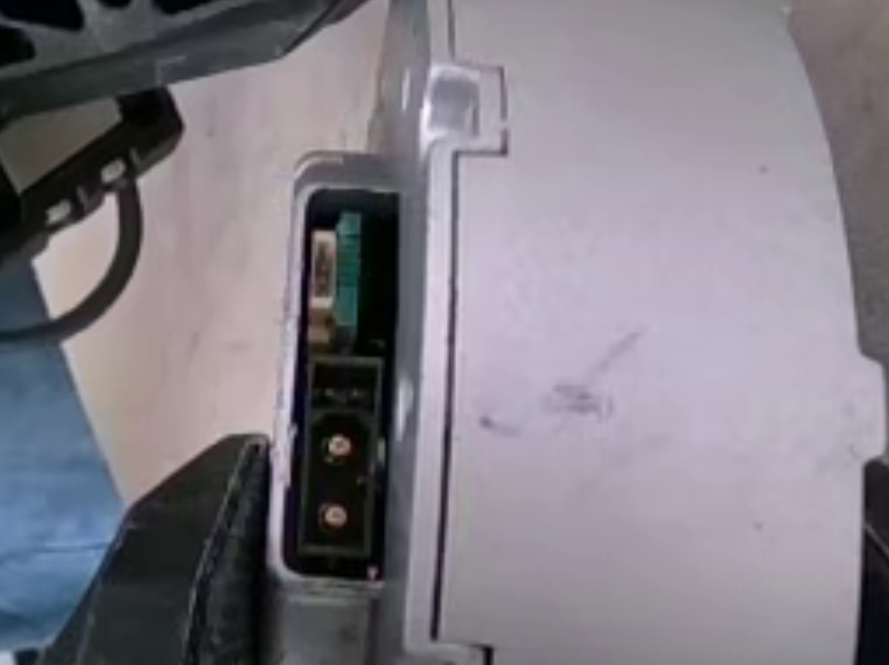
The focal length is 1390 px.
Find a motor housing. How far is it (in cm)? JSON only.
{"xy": [614, 523], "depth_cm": 7.4}
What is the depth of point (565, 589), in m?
0.07
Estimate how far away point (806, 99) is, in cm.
8.5
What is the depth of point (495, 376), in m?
0.07
